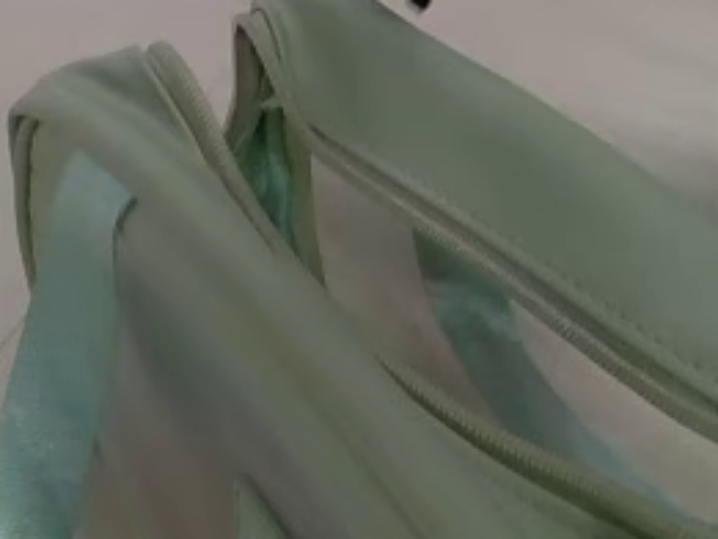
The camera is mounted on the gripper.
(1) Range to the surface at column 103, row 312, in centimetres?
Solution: Around 22.6 centimetres.
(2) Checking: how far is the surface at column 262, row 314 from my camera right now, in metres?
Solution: Somewhere near 0.178 metres.
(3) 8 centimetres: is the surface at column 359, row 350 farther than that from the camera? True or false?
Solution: true
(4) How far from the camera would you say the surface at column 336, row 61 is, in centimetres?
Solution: Approximately 25.2 centimetres.
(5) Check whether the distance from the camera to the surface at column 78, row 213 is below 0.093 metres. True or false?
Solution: false
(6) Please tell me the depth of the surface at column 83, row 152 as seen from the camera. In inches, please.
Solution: 8.6 inches or so.
